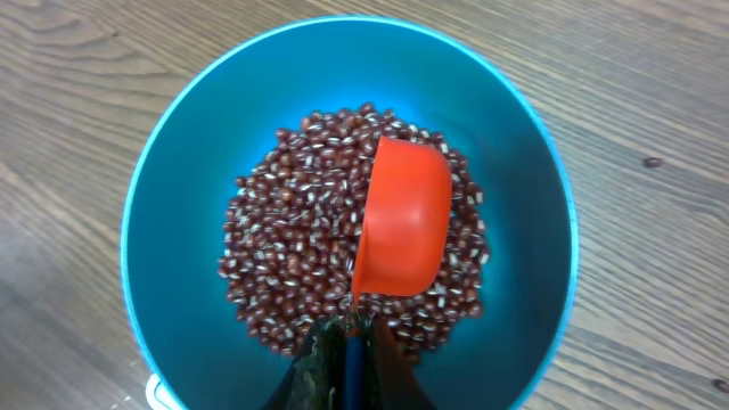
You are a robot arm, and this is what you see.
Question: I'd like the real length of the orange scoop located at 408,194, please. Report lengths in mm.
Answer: 56

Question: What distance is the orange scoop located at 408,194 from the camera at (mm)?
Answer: 125

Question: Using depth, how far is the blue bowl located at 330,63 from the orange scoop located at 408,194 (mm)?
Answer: 74

